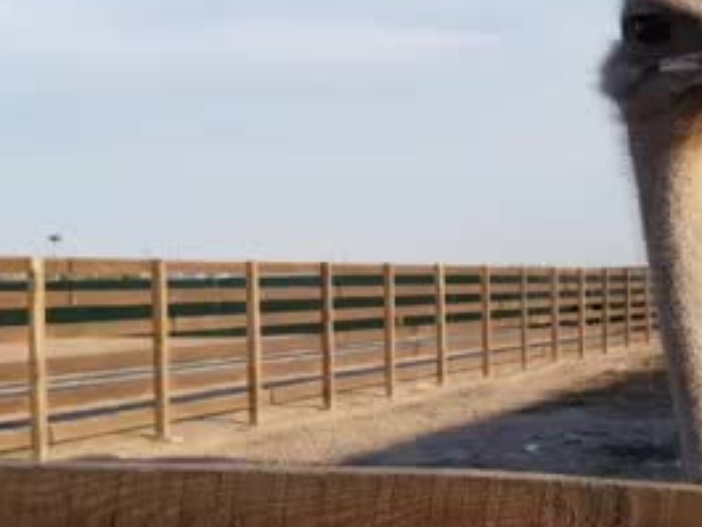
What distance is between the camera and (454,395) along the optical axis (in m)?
15.8

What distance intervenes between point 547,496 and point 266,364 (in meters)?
11.9

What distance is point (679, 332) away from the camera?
2.29m

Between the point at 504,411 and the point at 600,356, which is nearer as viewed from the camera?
the point at 504,411

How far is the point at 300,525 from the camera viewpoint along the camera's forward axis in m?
1.55

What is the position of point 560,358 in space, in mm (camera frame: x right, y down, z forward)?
(2840, 1295, 22529)

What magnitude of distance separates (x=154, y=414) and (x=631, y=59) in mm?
8738

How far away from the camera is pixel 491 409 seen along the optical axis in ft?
46.2

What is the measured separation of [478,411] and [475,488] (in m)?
12.4

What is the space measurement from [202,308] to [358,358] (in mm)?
1767

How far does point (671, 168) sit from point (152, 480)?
1197mm

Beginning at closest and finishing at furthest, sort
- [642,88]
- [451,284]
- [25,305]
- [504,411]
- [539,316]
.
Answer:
1. [642,88]
2. [25,305]
3. [504,411]
4. [451,284]
5. [539,316]

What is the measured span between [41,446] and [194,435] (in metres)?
2.29

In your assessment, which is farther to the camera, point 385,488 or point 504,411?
point 504,411

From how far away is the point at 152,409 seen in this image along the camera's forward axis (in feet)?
37.1

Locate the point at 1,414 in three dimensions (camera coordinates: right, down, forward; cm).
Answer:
(-195, 84, 936)

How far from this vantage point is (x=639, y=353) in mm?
26042

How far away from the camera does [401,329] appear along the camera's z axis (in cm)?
1683

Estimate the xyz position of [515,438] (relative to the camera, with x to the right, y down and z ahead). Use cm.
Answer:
(113, 120, 1143)

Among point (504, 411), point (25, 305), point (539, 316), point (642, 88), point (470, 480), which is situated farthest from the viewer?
point (539, 316)

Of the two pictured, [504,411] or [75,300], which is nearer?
[75,300]

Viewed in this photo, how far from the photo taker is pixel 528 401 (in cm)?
1513

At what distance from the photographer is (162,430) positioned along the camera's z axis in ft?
36.2
